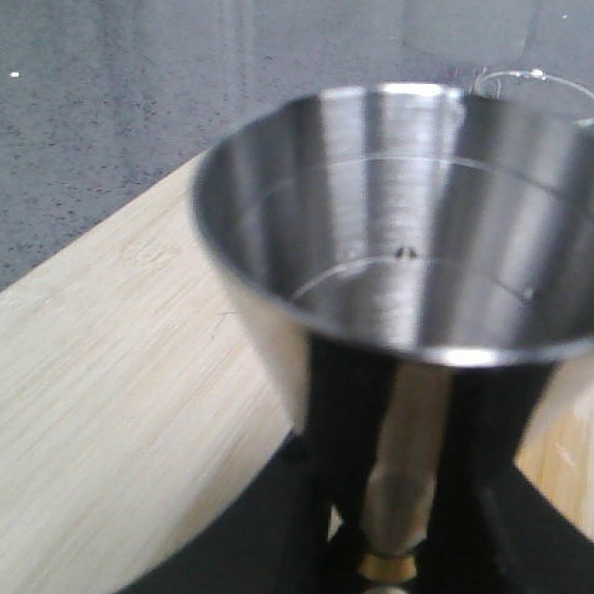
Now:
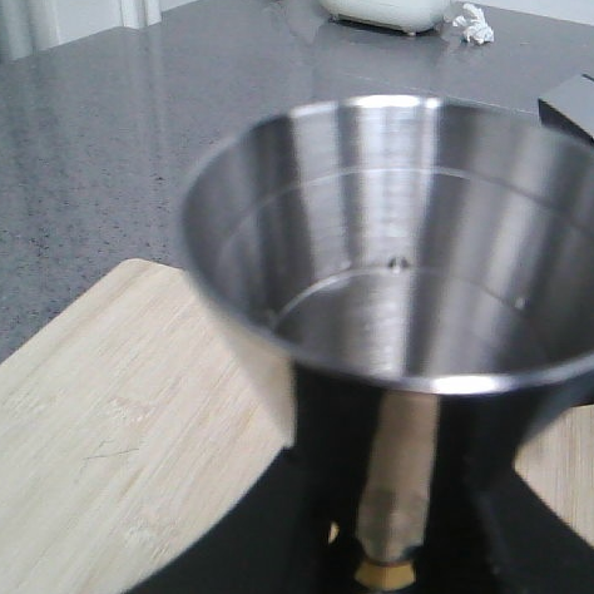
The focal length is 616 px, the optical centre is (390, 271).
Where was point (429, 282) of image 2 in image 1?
moved
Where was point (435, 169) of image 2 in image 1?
moved
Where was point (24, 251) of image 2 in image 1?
[129, 115]
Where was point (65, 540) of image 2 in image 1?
[204, 399]
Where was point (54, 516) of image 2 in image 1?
[188, 372]
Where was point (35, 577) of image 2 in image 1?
[170, 436]
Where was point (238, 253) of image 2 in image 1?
moved
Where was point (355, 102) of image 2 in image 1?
moved
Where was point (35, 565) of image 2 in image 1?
[170, 423]
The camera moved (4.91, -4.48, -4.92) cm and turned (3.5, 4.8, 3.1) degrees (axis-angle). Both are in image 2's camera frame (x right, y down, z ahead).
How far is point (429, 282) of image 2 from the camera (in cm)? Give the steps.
Match in image 1: it moved, so can't triangulate
Depth ~ 11.8 cm
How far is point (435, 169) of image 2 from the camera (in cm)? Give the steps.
Match in image 1: it moved, so can't triangulate
Depth ~ 10.9 cm
